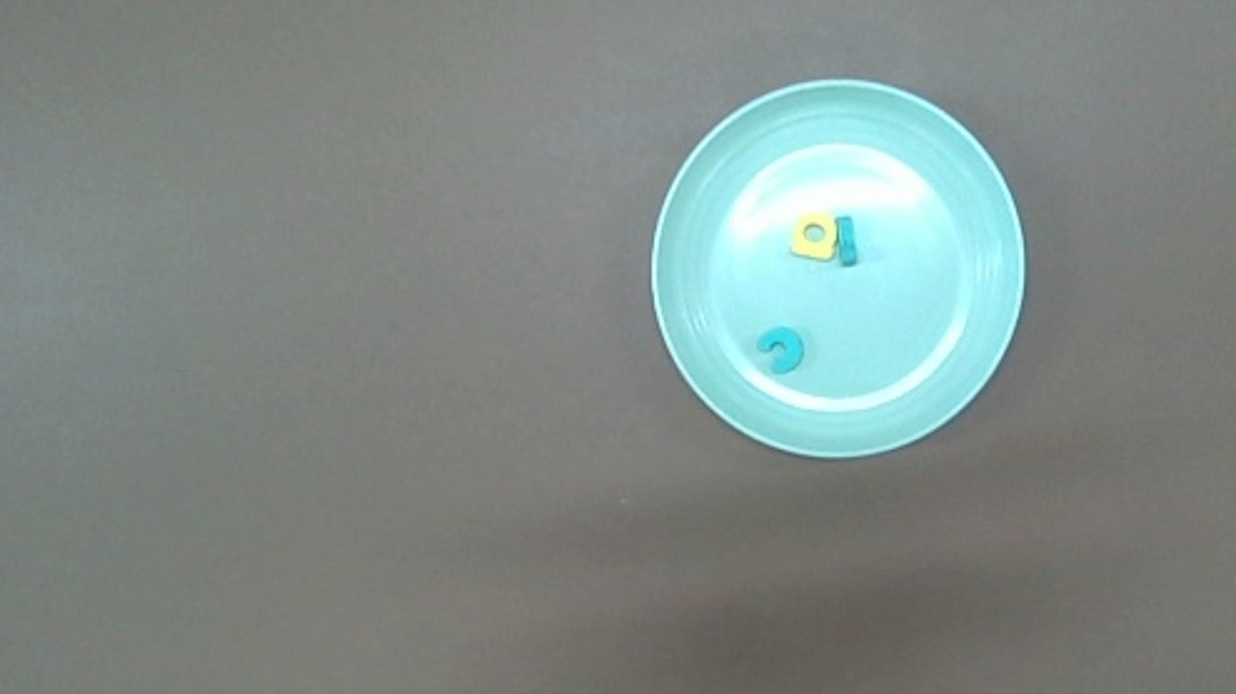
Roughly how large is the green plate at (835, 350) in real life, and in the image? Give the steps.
Physical size ~ 19.6 cm
Edges: (837, 81), (837, 455)
Size in the image = 455 - 81 = 374 px
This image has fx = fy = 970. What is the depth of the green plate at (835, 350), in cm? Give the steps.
Distance = focal length * physical size / size in the image = 970 * 19.6 / 374 = 50.8 cm
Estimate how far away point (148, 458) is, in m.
0.57
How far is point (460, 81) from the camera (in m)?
0.53
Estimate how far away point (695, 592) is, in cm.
57.2
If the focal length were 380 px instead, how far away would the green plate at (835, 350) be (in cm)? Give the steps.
Distance = focal length * physical size / size in the image = 380 * 19.6 / 374 = 19.9 cm
